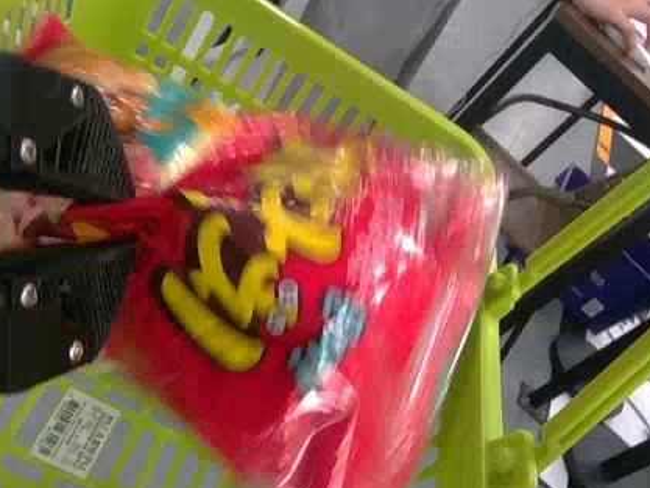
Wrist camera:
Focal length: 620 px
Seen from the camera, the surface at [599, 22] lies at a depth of 0.9 m.
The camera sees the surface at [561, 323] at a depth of 2.3 m.
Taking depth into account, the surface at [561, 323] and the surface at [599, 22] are 1.6 m apart.
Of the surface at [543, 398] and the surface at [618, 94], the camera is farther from the surface at [543, 398].
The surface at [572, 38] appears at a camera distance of 0.9 m.
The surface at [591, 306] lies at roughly 2.3 m from the camera.
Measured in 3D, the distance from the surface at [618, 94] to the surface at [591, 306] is 1.7 m.
